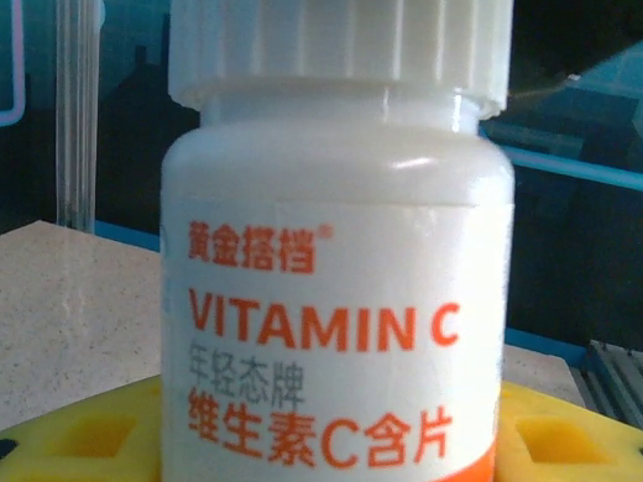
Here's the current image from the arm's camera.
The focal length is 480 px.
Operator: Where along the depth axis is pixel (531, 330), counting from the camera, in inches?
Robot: 24.5
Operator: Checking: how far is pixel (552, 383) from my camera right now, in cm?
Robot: 50.8
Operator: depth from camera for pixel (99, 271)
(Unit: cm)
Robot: 56.6
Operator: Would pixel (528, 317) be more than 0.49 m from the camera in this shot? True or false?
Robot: true
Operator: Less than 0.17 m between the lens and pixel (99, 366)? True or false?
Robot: false
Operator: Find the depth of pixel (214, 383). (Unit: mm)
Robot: 51
